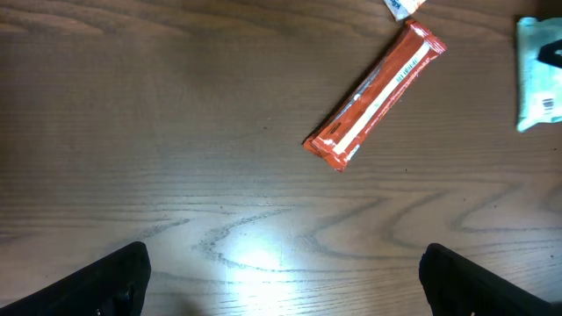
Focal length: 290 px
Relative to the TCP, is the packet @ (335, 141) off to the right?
Yes.
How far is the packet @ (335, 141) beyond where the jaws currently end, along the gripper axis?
20.3 centimeters.
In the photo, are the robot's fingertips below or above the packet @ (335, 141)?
Below.
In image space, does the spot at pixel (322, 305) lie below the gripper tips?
Yes.
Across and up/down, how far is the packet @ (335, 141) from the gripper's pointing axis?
Right: 5.4 centimeters, then down: 4.2 centimeters.
